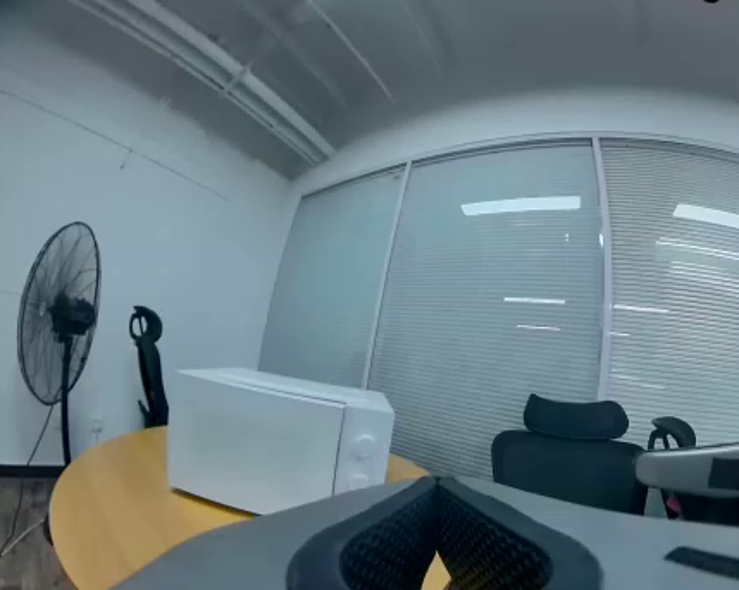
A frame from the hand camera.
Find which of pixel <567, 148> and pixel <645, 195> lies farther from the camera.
pixel <567, 148>
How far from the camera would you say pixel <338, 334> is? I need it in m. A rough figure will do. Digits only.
1.6
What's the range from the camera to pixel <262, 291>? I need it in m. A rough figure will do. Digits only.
2.2
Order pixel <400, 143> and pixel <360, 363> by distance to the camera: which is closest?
pixel <360, 363>
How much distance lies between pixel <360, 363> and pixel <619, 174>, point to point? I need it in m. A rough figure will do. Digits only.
1.6
